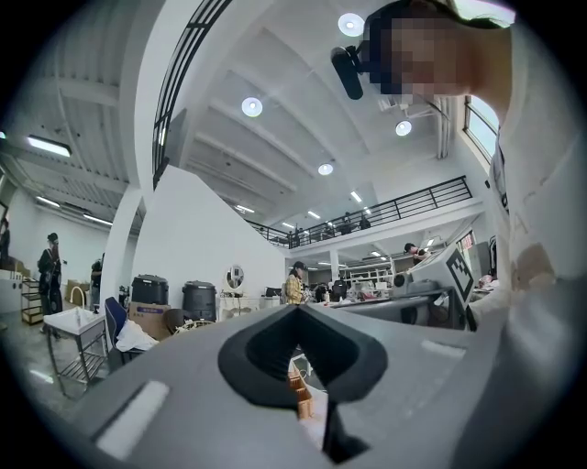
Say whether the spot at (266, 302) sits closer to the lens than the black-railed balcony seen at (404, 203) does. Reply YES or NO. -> YES
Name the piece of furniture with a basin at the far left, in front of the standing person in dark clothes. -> A white sink on a metal stand.
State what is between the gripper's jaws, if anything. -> An orange-brown object, not clearly identifiable.
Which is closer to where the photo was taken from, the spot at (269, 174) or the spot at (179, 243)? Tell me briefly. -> The nearer one is the spot at (179, 243).
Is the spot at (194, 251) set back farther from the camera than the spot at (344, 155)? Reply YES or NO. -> NO
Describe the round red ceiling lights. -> The round ceiling lights are white, not red.
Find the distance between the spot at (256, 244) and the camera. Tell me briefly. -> I'd say 12.8 ft.
